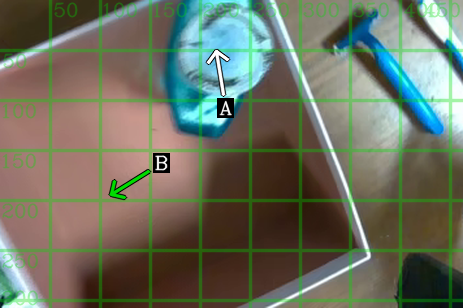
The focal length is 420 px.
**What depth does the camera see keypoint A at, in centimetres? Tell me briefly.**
About 14.1 centimetres.

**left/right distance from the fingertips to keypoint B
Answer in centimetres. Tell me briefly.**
For keypoint B: 7.1 centimetres to the left.

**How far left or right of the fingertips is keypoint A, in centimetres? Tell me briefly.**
From here, 0.5 centimetres to the right.

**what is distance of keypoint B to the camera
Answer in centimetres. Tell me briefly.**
Estimated at 32.4 centimetres.

